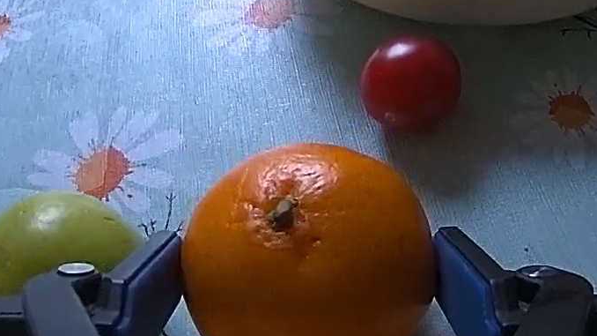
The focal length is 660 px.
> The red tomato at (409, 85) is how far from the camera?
19.9 centimetres
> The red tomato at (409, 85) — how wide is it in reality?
3.1 centimetres
